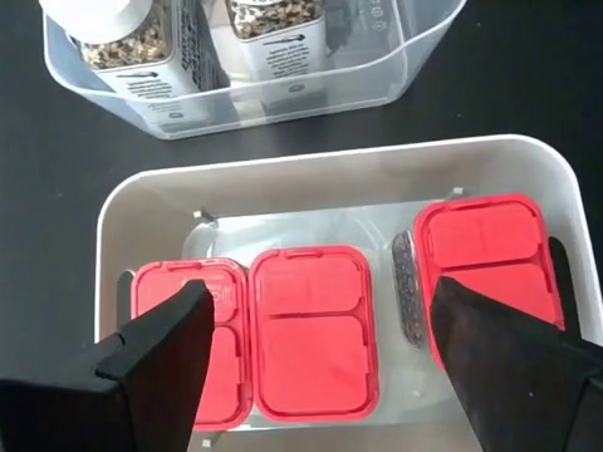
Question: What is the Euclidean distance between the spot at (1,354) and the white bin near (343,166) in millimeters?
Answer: Best guess: 241mm.

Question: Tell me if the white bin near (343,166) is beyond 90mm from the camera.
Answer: yes

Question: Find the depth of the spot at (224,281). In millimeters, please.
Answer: Maybe 157mm.

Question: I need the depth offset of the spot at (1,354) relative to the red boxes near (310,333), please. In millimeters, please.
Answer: 91mm more distance.

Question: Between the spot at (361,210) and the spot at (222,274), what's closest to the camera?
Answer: It's the spot at (222,274).

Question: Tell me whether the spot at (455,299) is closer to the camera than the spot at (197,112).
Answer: yes

